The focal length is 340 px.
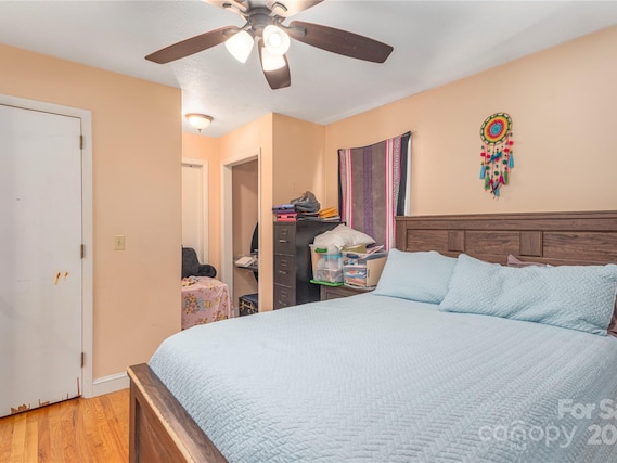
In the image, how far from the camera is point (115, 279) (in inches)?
107

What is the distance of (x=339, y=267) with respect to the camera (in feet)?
10.3

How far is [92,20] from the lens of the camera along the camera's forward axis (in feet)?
6.64

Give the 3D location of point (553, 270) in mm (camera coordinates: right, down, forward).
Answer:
(1365, 218, 1846)

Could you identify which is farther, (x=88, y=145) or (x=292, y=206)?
(x=292, y=206)

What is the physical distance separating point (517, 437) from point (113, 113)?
122 inches

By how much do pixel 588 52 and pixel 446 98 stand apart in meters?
0.95

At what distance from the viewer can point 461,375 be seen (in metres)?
1.16

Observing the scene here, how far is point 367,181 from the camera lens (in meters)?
3.40

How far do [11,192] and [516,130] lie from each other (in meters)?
3.42

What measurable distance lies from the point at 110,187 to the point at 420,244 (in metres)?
2.54

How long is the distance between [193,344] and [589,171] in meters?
2.44

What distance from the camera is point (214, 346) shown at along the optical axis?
1471 millimetres

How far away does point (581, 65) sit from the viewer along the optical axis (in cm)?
206

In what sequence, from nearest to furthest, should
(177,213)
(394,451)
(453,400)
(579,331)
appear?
(394,451) < (453,400) < (579,331) < (177,213)

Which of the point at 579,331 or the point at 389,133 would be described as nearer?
the point at 579,331

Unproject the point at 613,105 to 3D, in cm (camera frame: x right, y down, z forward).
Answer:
(179, -74, 193)

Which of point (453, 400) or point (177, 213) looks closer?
point (453, 400)

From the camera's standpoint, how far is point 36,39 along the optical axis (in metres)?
2.24

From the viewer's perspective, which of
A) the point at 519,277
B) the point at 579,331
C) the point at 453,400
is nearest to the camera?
the point at 453,400

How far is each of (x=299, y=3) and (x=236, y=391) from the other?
151 cm

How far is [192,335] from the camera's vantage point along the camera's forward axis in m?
1.63

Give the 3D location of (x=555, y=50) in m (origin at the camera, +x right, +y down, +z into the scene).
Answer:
(1.61, -1.18, 2.17)
